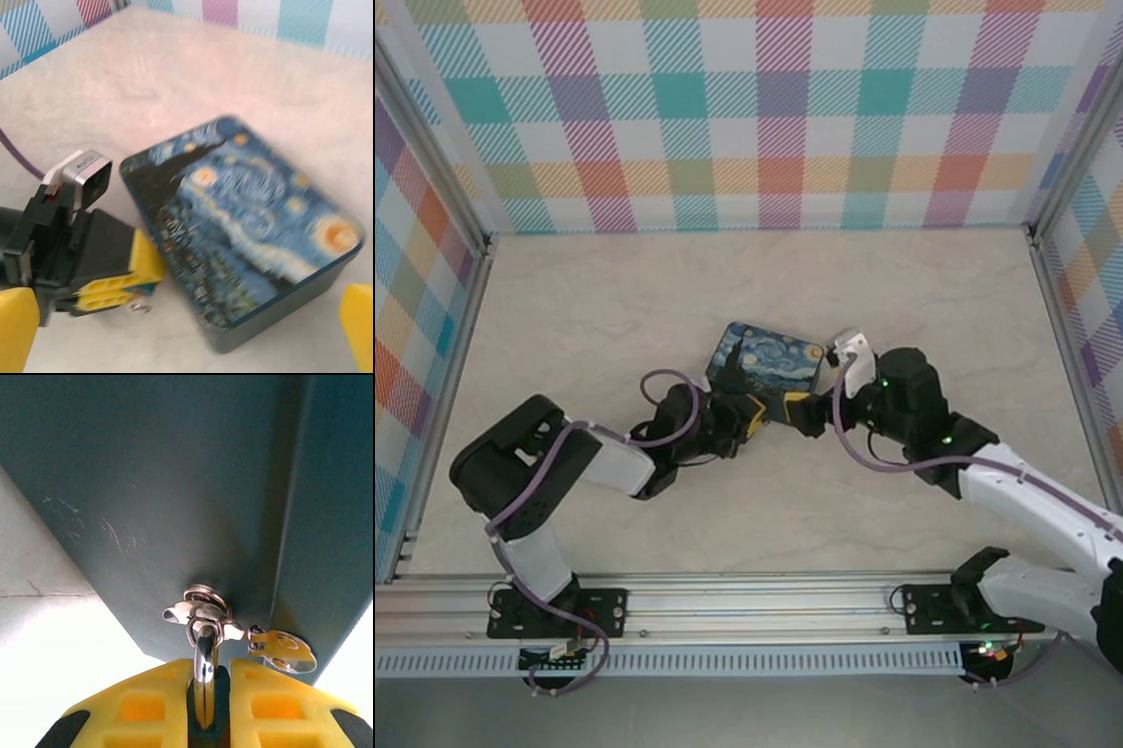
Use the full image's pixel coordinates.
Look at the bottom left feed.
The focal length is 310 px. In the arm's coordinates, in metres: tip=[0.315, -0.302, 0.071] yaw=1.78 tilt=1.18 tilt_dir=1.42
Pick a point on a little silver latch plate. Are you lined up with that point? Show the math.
Little silver latch plate: pixel (281, 652)
Spot straight below the gripper: (70, 618)
Gap right in the image ≈ 0.008 m
Gap up in the image ≈ 0.013 m (measured in the arm's xy plane; from this camera angle, the point appears below the landing spot)
Image right, in the arm's axes = (cos(yaw), sin(yaw)) = (cos(1.78), sin(1.78)) = (-0.208, 0.978)
Image up, in the arm's axes = (-sin(yaw), cos(yaw)) = (-0.978, -0.208)
Move = gap right × image right + gap up × image up = 0.008 × (-0.208, 0.978) + 0.013 × (-0.978, -0.208) = (-0.014, 0.005) m
New position = tip + move = (0.315, -0.302) + (-0.014, 0.005) = (0.301, -0.297) m
Distance to move = √((-0.014)² + 0.005²) = 0.015 m
Lined up (within 0.02 m)? 0.015 < 0.02, so yes
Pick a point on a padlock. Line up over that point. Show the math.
Padlock: pixel (205, 656)
Spot straight below the gripper: (70, 618)
Gap right in the image ≈ -0.007 m (measured in the arm's xy plane; from this camera angle, the point appears right of the landing spot)
Gap up in the image ≈ 0.025 m (measured in the arm's xy plane; from this camera angle, the point appears below the landing spot)
Image right, in the arm's axes = (cos(yaw), sin(yaw)) = (cos(1.78), sin(1.78)) = (-0.208, 0.978)
Image up, in the arm's axes = (-sin(yaw), cos(yaw)) = (-0.978, -0.208)
Move = gap right × image right + gap up × image up = -0.007 × (-0.208, 0.978) + 0.025 × (-0.978, -0.208) = (-0.023, -0.012) m
New position = tip + move = (0.315, -0.302) + (-0.023, -0.012) = (0.292, -0.314) m
Distance to move = √((-0.023)² + (-0.012)²) = 0.026 m
Already lined up (within 0.02 m)? 0.026 ≥ 0.02, so no
